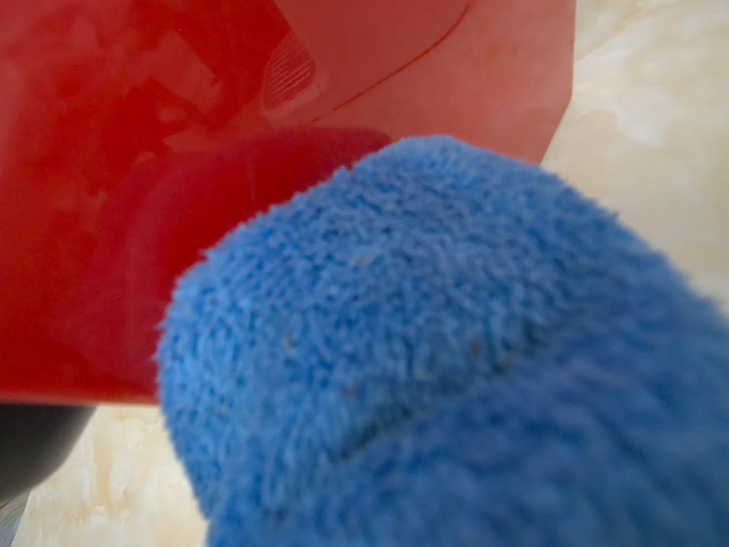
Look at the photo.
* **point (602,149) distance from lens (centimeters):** 16.7
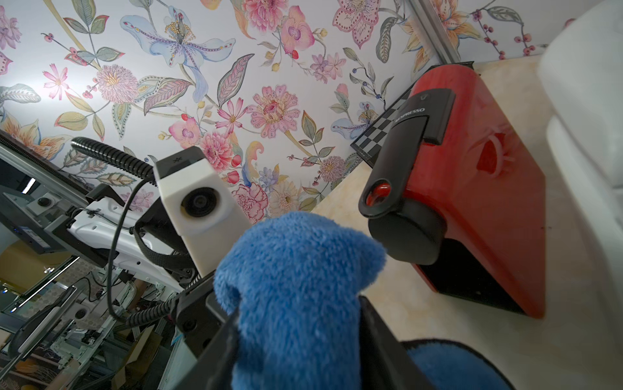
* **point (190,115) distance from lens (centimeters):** 63.2
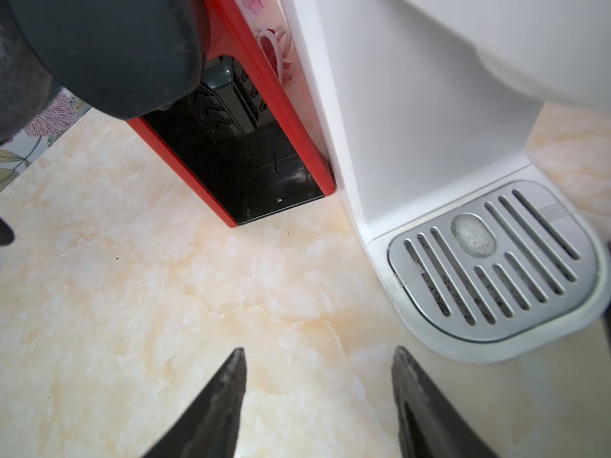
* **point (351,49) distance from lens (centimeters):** 8.3
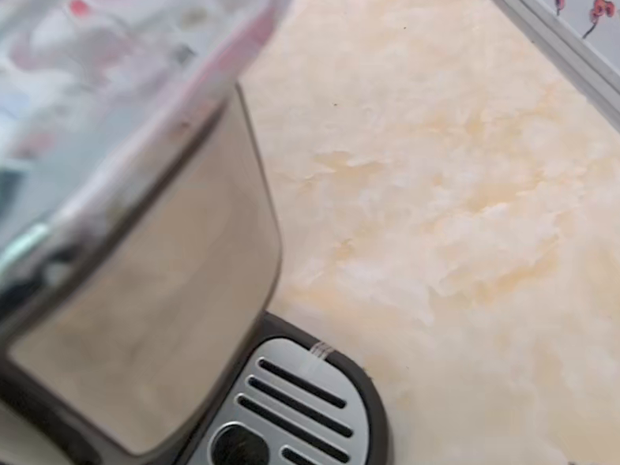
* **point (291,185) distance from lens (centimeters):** 35.3
